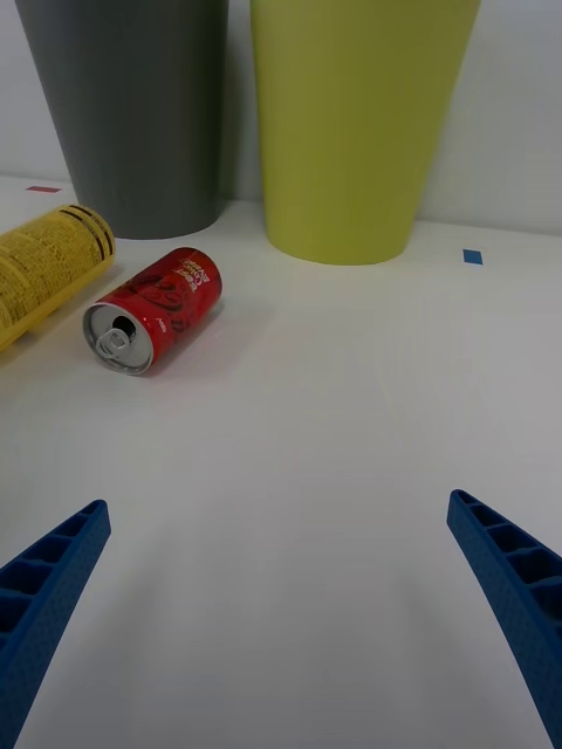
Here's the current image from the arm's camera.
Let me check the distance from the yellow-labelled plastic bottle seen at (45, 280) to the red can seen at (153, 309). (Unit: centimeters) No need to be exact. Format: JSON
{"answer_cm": 10}

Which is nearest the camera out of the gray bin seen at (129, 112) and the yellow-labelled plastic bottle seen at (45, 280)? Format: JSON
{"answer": "yellow-labelled plastic bottle"}

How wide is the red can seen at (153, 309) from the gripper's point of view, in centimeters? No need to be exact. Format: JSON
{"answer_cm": 5}

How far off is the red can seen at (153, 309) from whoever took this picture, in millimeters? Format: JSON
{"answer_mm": 290}

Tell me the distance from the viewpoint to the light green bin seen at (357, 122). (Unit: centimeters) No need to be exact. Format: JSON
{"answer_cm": 37}

